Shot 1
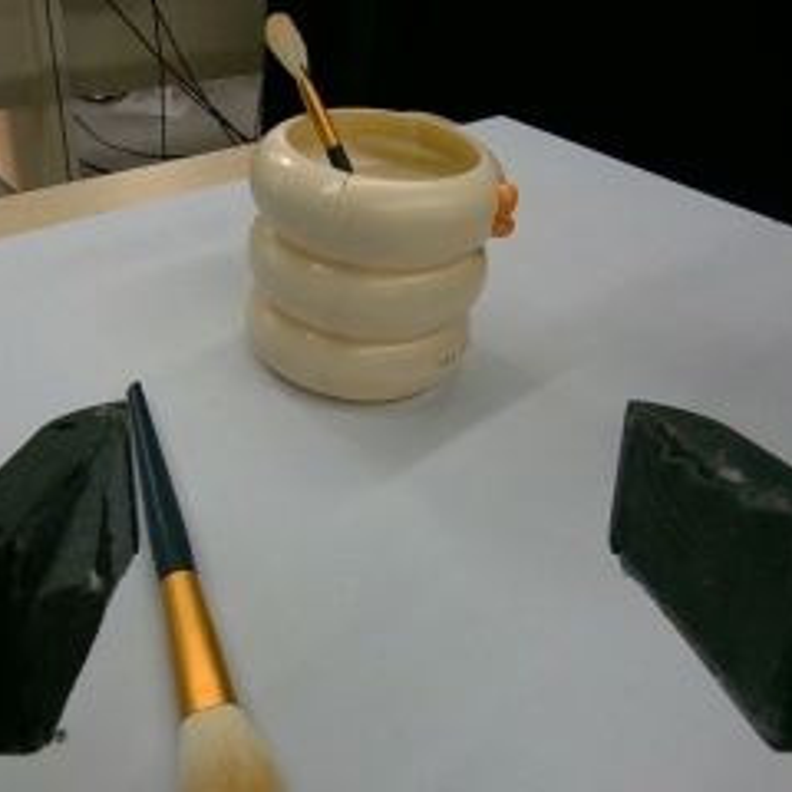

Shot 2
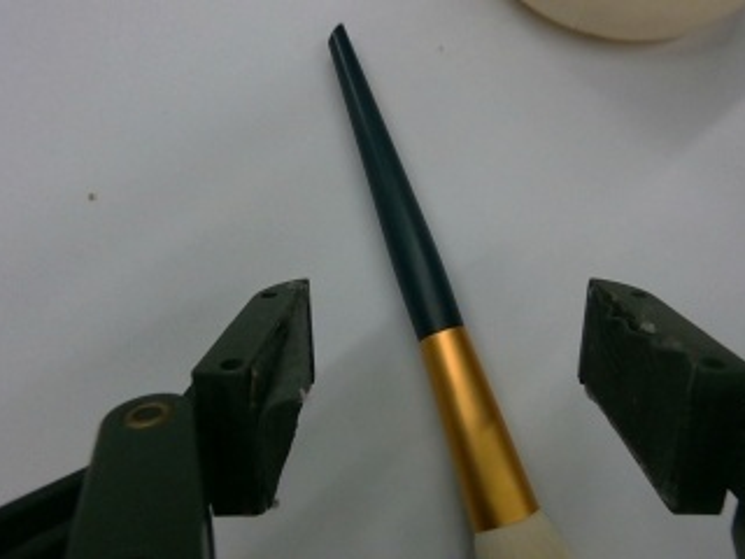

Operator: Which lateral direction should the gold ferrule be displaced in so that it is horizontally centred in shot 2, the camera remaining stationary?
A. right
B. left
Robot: B
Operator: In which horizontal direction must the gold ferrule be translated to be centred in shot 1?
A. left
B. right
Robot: B
